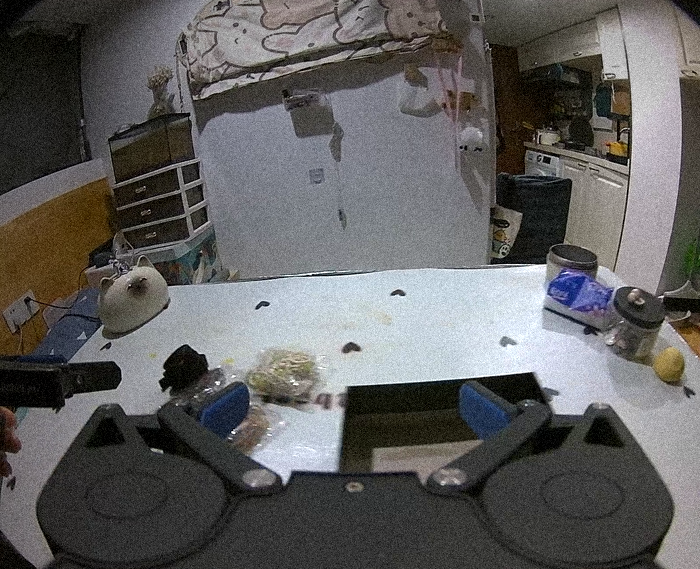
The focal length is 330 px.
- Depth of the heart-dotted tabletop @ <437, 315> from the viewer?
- 523 millimeters
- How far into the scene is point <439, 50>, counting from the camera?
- 836 millimeters
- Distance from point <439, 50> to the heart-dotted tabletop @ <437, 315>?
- 949 millimeters
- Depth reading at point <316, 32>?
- 825 millimeters
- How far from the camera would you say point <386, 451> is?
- 313 millimeters
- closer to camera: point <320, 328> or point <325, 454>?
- Point <325, 454>
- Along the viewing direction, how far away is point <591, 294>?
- 430 millimeters
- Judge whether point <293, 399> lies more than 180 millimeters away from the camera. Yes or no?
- Yes
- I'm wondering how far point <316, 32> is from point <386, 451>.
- 1214 millimeters
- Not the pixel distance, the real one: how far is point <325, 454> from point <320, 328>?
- 239 millimeters
